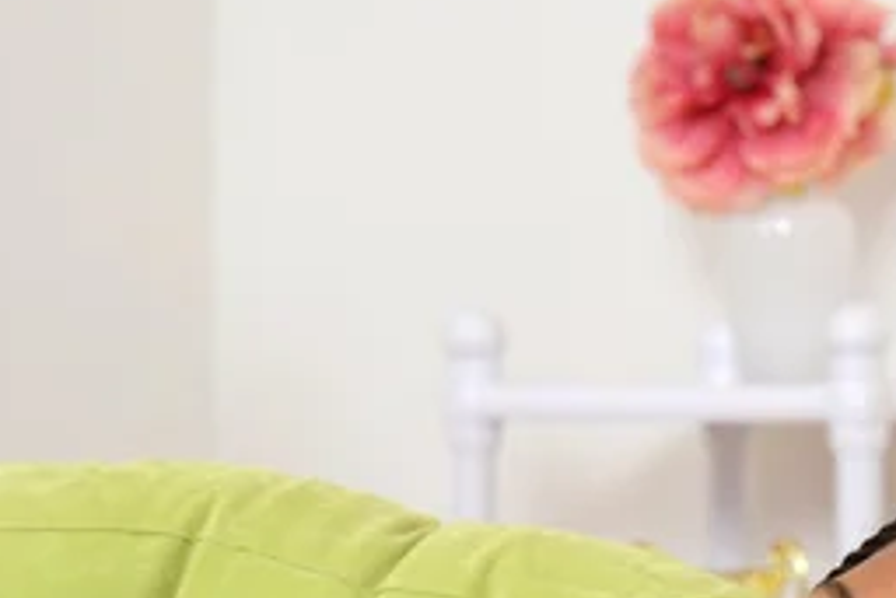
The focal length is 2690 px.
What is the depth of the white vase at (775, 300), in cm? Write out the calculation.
Edges: (782, 200), (781, 383)
Physical size ≈ 13.5 cm
Apparent size = √((782 - 781)² + (383 - 200)²) = 183 px
Distance from the camera = focal length × physical size / apparent size = 2690 × 13.5 / 183 = 198.4 cm
